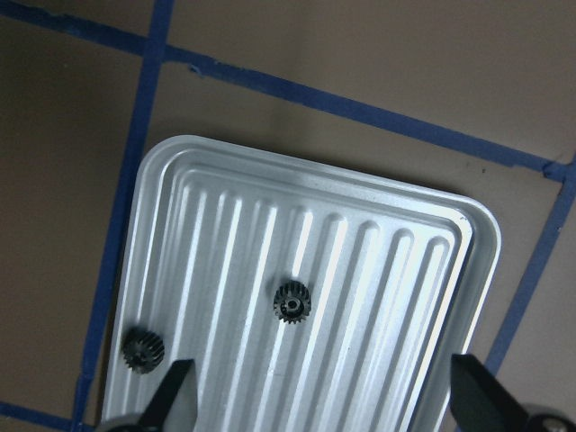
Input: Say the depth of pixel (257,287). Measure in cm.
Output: 24 cm from the camera.
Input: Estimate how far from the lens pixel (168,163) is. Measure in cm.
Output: Depth: 23 cm.
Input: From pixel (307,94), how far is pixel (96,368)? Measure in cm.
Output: About 21 cm.
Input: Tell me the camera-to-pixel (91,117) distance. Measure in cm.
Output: It's about 23 cm away.
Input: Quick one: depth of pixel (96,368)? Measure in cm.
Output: It's about 26 cm away.
